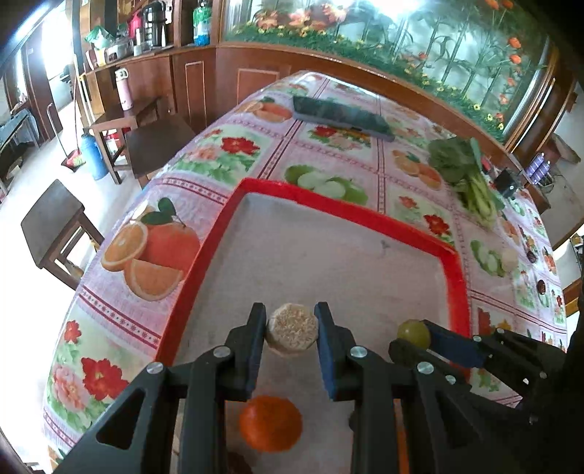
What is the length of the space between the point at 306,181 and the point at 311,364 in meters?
0.165

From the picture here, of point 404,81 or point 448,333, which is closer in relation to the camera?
point 448,333

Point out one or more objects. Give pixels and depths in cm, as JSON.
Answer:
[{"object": "red-rimmed tray", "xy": [369, 215], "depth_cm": 16.7}, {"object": "orange", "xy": [271, 423], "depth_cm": 8.7}, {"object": "green grape", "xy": [413, 333], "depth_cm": 12.0}]

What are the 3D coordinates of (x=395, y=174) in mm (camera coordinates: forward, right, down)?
(253, 136, -99)

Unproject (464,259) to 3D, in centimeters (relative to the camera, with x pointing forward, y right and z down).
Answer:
(20.3, 20.5, 1.0)

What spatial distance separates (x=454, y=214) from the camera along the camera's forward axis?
24.0 centimetres

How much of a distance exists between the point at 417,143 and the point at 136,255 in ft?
1.430

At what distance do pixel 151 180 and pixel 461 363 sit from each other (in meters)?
0.311

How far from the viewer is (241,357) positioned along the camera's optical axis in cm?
7.7

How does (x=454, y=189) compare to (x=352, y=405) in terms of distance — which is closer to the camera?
(x=352, y=405)

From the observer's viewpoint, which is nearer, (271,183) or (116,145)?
(271,183)

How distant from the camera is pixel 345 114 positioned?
0.296m

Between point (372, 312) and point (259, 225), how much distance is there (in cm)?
10.9

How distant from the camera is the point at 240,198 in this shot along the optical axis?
163 mm

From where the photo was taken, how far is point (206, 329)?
129 mm

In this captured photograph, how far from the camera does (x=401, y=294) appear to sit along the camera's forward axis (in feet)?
0.543

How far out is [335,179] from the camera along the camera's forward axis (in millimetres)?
225

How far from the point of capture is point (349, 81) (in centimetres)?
84.1
